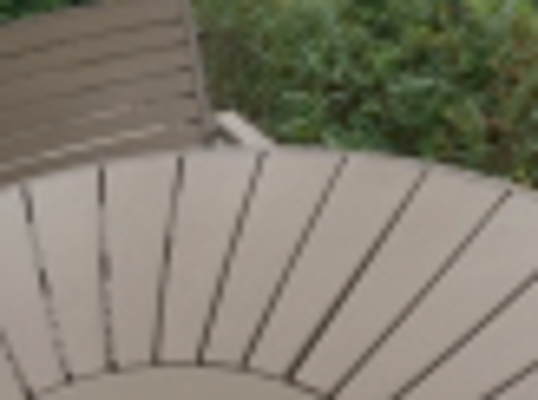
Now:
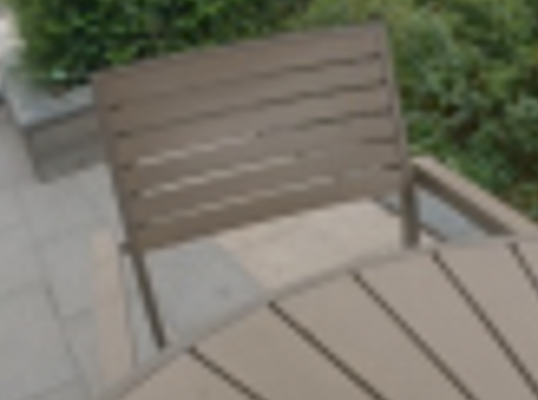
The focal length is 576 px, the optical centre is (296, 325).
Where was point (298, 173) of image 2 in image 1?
[101, 129]
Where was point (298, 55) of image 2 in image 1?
[106, 21]
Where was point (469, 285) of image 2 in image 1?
[120, 187]
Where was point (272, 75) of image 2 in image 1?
[80, 40]
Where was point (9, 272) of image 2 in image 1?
out of view
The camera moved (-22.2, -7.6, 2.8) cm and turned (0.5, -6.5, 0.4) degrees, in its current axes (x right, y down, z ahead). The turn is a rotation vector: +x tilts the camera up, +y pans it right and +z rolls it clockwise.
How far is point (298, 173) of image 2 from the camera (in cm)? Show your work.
Match in image 1: (101, 129)
Lens distortion: too large to triangulate
Depth ≈ 86.1 cm
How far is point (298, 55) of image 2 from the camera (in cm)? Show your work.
Match in image 1: (106, 21)
Lens distortion: too large to triangulate
Depth ≈ 81.3 cm
